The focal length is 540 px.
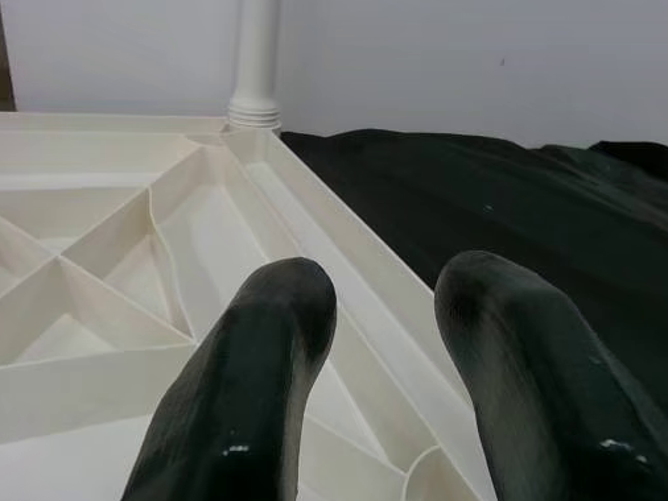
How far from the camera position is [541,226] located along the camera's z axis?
1.411 feet

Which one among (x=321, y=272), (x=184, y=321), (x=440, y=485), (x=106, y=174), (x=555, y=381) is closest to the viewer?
(x=555, y=381)

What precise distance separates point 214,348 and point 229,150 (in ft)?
1.212

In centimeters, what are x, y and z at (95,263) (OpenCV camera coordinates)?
(-11.7, 0.6, 26.7)

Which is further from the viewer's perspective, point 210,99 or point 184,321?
point 210,99

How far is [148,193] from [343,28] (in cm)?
31.9

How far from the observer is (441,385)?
223 mm

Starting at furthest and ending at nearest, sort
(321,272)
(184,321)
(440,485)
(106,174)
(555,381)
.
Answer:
(106,174) > (184,321) > (440,485) > (321,272) > (555,381)

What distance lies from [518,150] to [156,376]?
22.02 inches

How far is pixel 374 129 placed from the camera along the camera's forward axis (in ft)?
2.023

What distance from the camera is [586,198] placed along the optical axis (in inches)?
19.38

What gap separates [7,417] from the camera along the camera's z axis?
18.3 cm

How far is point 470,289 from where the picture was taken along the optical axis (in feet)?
0.286

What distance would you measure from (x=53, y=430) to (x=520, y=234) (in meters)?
0.338

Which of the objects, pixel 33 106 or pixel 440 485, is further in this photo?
pixel 33 106

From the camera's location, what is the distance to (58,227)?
0.304 metres

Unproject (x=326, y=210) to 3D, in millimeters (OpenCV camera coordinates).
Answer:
(-4, -26, 350)

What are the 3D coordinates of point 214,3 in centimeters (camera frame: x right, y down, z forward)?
(-10.4, -21.7, 47.0)

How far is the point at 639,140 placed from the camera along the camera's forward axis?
790 mm

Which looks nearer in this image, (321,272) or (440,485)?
(321,272)

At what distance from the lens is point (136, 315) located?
229mm

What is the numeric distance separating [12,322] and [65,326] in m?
0.024

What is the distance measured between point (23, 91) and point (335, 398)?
414mm
